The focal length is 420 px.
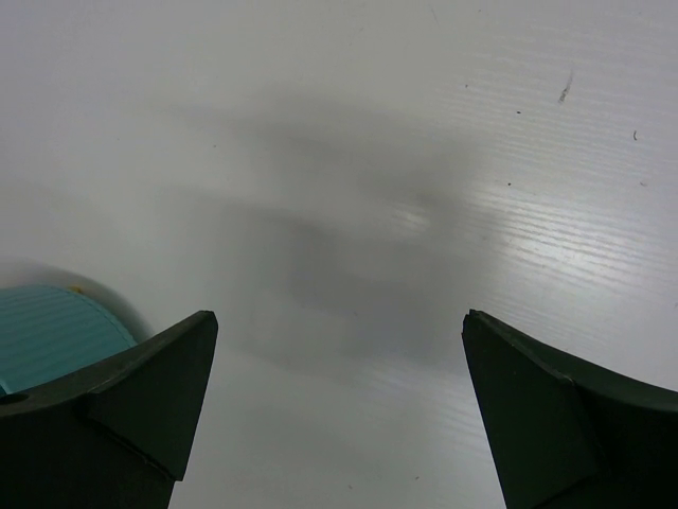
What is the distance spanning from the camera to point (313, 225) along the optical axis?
0.233 metres

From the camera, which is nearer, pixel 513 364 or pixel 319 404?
pixel 513 364

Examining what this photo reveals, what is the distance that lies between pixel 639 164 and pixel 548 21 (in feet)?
0.264

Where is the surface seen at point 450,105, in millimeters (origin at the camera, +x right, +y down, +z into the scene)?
(53, -78, 210)

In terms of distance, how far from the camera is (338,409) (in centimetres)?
24.5

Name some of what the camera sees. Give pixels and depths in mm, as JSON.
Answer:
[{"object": "white table", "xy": [424, 159], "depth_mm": 216}]

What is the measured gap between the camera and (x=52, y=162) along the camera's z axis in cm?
26.4

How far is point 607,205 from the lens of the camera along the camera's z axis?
201mm

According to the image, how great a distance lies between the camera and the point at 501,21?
0.655 feet

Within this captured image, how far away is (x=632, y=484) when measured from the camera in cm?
6.5

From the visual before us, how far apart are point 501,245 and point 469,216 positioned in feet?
0.072

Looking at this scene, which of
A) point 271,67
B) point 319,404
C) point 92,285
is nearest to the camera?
point 271,67

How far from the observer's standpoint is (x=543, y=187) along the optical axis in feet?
0.674

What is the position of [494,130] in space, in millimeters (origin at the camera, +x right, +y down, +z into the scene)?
(74, -64, 207)

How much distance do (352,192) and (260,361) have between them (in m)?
0.115

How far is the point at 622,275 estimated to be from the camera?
0.667ft

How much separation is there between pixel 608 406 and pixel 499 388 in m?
0.048

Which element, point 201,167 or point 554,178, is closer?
point 554,178
